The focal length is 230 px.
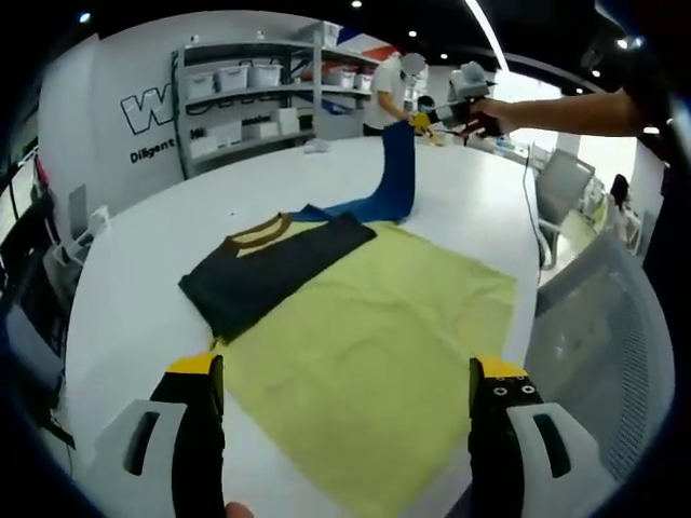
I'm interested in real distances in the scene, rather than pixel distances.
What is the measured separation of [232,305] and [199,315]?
0.054 metres

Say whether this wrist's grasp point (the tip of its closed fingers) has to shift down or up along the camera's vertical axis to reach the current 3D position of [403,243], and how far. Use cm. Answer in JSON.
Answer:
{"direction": "up", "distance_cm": 7.6}

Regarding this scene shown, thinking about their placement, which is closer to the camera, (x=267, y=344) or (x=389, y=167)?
(x=267, y=344)

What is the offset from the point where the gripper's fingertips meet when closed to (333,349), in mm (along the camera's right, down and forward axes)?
(-14, 41, 96)

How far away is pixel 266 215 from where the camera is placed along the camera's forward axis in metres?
0.457

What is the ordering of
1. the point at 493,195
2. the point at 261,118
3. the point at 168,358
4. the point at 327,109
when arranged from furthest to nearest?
the point at 327,109, the point at 261,118, the point at 493,195, the point at 168,358

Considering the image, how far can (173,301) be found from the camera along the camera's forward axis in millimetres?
255

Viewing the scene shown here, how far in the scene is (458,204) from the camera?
1.735 ft

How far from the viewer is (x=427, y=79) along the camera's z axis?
3.777 meters

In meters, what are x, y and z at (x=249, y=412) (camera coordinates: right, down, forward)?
(-0.090, 0.139, 0.158)

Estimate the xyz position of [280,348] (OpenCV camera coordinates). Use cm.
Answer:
(-7.2, 9.3, 21.8)

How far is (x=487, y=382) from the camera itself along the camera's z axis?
75 mm

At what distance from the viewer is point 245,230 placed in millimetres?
410

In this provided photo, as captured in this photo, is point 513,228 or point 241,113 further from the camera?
point 241,113

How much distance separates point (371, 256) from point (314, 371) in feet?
0.644

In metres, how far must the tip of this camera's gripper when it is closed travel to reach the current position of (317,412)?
0.096

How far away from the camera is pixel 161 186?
1.746 meters

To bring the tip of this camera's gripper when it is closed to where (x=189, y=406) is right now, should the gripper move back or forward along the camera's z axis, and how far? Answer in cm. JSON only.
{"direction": "back", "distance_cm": 7.0}

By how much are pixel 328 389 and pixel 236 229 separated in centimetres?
35.3

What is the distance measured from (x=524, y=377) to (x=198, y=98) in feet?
7.447

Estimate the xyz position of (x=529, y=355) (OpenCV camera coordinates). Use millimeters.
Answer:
(231, 125, 208)

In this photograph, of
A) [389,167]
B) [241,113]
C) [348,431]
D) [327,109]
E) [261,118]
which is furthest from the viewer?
[327,109]

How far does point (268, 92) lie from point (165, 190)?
232.9 cm

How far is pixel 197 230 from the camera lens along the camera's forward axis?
0.416 meters

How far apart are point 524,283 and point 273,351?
1.233 ft

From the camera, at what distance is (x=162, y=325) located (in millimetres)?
220

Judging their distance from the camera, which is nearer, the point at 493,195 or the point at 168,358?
the point at 168,358
